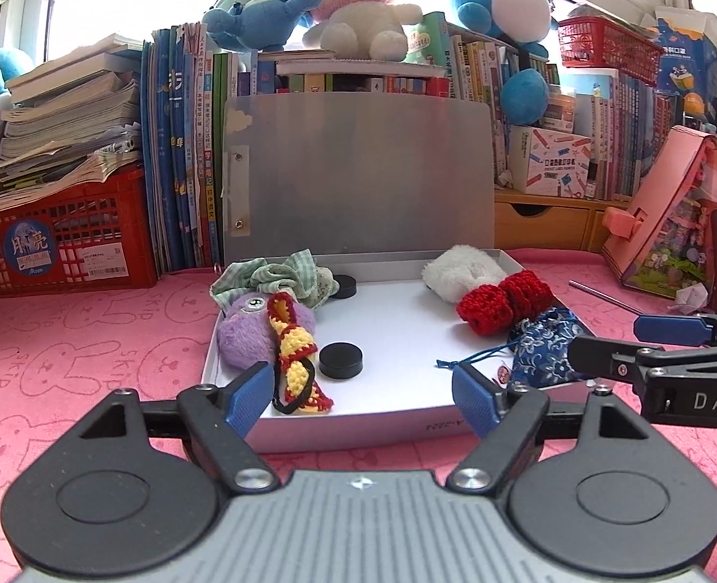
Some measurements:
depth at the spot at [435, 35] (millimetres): 388
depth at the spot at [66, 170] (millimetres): 273
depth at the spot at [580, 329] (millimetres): 239
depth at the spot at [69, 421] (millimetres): 198
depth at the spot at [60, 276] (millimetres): 359
